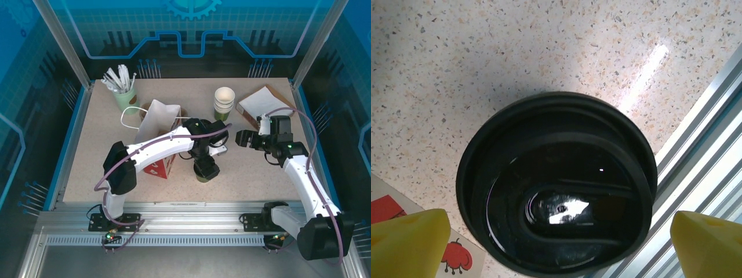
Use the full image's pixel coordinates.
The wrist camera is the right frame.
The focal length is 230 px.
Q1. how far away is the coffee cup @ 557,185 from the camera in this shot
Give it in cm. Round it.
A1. Depth: 9 cm.

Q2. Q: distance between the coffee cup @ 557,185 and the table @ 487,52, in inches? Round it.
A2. They're about 5 in apart.

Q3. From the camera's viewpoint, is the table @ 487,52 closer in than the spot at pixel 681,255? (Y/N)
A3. N

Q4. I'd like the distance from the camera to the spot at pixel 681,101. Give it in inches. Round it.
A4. I'd say 8 in.

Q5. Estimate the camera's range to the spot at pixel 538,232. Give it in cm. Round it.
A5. Somewhere near 10 cm.

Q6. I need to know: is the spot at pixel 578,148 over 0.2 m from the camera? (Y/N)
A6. N

